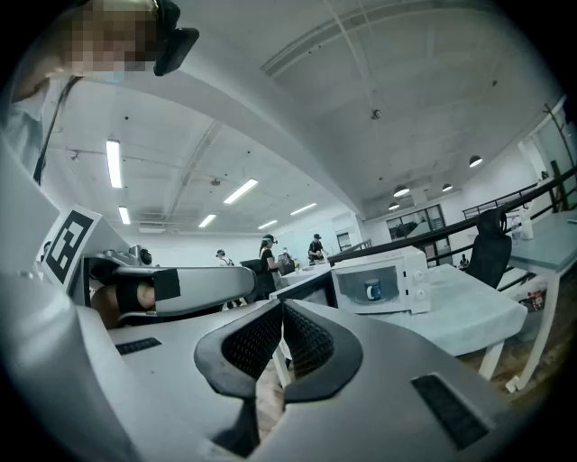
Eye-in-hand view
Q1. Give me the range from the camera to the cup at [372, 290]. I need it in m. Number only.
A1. 0.53

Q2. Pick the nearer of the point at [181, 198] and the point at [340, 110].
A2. point at [340, 110]

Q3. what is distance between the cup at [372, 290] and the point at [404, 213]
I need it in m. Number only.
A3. 6.67

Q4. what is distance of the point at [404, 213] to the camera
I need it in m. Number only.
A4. 5.00

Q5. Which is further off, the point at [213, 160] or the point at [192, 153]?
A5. point at [213, 160]

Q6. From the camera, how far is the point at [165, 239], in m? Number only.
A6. 3.87

